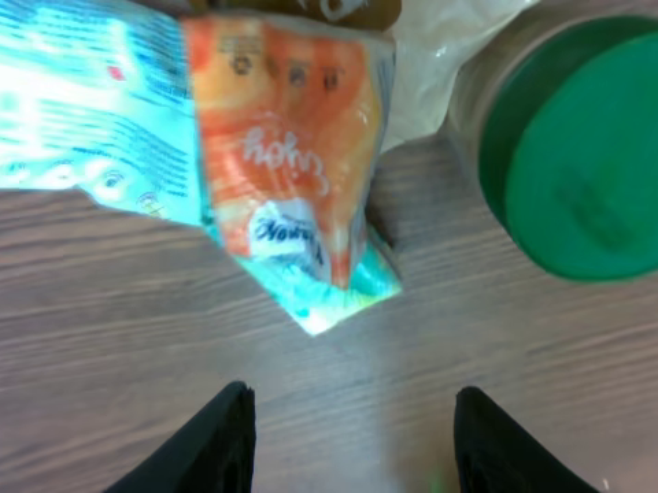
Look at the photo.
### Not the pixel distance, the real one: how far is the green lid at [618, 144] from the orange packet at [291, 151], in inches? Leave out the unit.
3.2

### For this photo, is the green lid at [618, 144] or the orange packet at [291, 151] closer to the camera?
green lid

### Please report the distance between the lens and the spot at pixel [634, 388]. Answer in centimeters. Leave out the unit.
26.7

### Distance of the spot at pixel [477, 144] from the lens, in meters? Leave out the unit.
0.119

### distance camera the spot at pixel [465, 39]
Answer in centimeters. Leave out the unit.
12.0

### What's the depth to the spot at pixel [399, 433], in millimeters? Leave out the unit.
284

